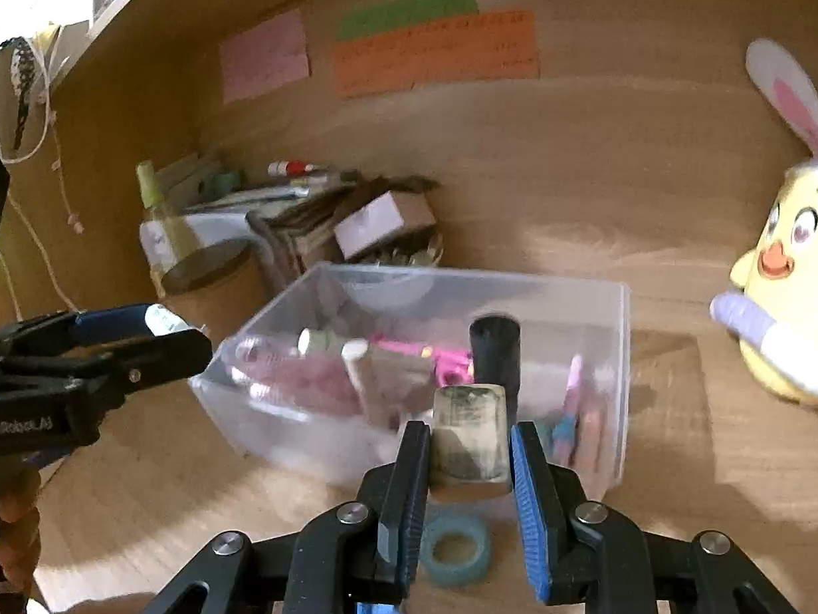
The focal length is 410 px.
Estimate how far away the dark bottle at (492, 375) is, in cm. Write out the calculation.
Actual size ≈ 2.5 cm
Endpoints: (473, 375), (520, 375)
Size in the image = 520 - 473 = 47 px
Depth = focal length × actual size / size in the image = 410 × 2.5 / 47 = 21.8 cm
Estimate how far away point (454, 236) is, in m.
0.413
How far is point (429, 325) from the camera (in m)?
0.338
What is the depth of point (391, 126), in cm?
36.5
